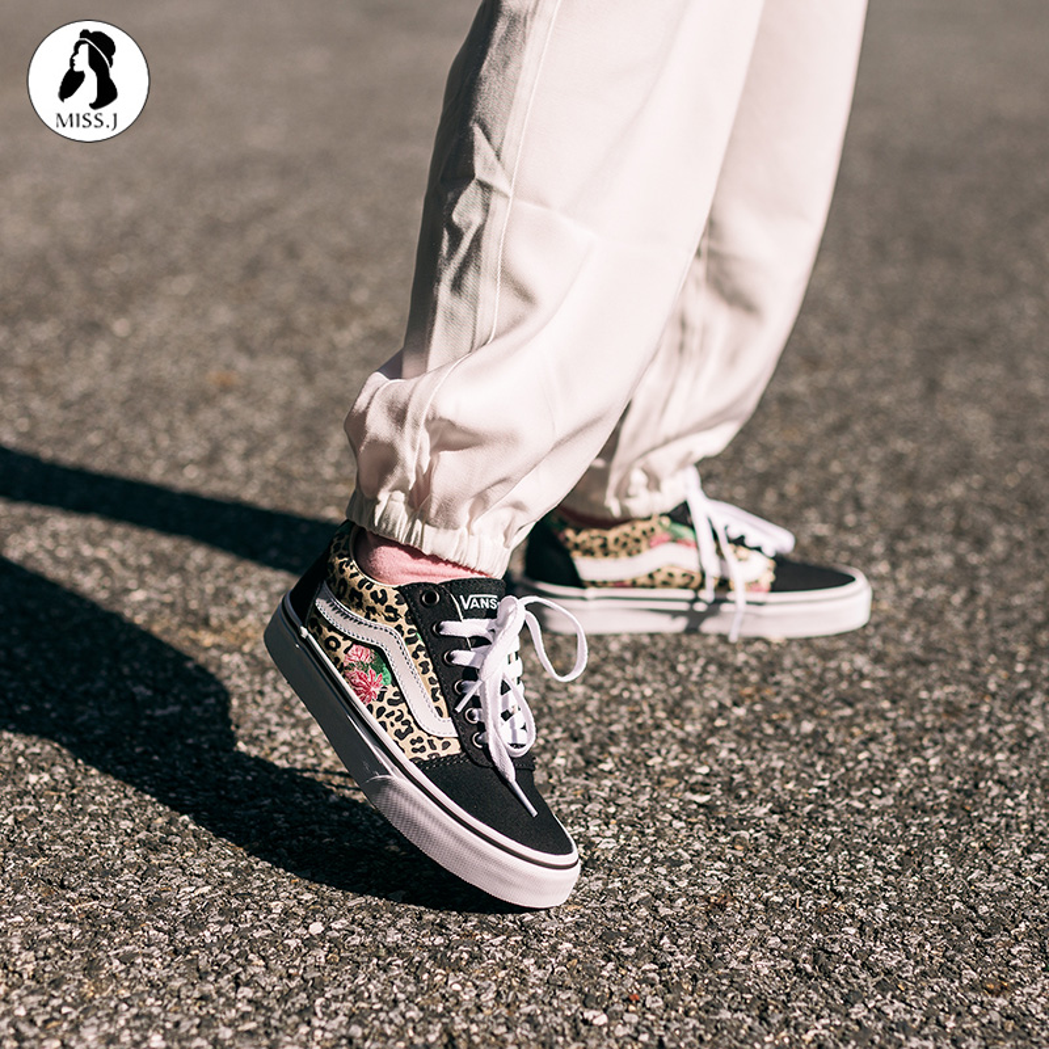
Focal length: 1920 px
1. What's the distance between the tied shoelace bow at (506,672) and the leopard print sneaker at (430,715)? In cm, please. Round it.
5
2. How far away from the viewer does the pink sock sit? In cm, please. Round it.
106
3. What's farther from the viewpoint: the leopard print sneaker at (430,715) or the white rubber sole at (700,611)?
white rubber sole
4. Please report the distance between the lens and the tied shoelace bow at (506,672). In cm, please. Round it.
108
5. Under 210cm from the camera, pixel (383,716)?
yes
